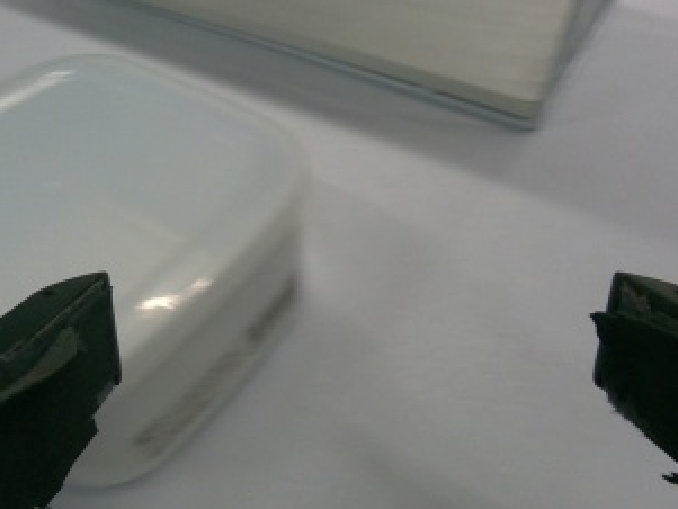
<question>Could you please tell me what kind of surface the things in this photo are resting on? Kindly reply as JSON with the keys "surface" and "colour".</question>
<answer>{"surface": "flat, plain surface", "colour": "white"}</answer>
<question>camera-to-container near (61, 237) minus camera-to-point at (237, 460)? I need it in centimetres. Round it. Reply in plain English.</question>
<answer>It's 6cm deeper.</answer>
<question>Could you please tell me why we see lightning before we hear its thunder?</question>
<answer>Light travels much faster than sound, so the flash reaches us first.</answer>
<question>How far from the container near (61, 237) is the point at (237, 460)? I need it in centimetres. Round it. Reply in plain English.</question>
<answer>That's roughly 13cm.</answer>
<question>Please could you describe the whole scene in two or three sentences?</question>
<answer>A glossy white object with rounded corners sits on the left, and part of what looks like a thick book or stack of pages is visible at the top. Dark, ragged-edged gripper fingers come in from the left and right edges. The view is rather blurry, and soft shadows fall across the pale background.</answer>
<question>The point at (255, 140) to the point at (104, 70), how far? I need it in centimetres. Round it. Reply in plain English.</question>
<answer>About 13cm, straight-line.</answer>
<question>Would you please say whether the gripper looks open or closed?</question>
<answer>Open, with jaws apart</answer>
